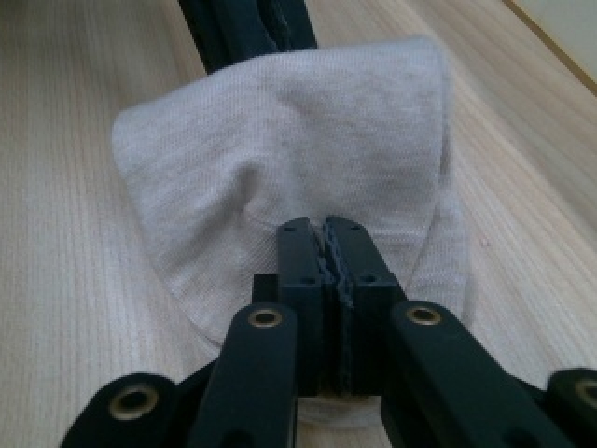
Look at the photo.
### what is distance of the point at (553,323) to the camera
11.6 cm

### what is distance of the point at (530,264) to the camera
12.6 cm

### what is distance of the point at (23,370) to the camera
10.6 cm

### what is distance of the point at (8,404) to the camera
10.2 cm

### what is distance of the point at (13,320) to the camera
11.3 cm

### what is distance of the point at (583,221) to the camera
13.4 cm

